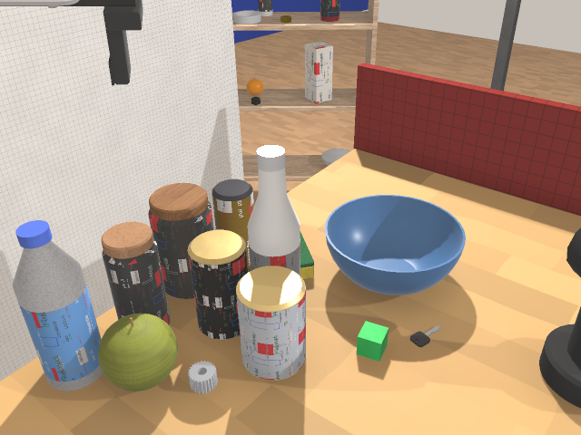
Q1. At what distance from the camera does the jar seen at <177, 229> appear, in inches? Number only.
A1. 26.5

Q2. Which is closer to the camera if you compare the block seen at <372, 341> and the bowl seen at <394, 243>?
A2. block

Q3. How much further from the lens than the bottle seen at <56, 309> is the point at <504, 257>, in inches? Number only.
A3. 9.8

